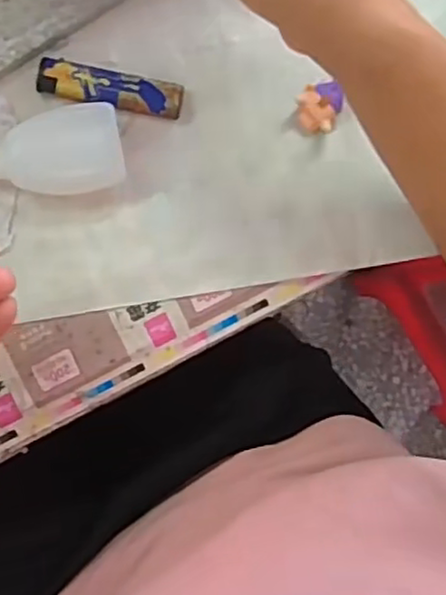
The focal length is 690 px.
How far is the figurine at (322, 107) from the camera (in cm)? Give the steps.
Edge pixels: (320, 82), (319, 133)
Actual span ≈ 2.9 cm
Span in pixels = √((320 - 319)² + (133 - 82)²) = 51 px
Depth = focal length × actual span / span in pixels = 690 × 2.9 / 51 = 39.2 cm
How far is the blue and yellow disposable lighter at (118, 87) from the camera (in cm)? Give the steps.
Edge pixels: (37, 73), (182, 105)
Actual span ≈ 8.2 cm
Span in pixels = √((182 - 37)² + (105 - 73)²) = 148 px
Depth = focal length × actual span / span in pixels = 690 × 8.2 / 148 = 38.2 cm
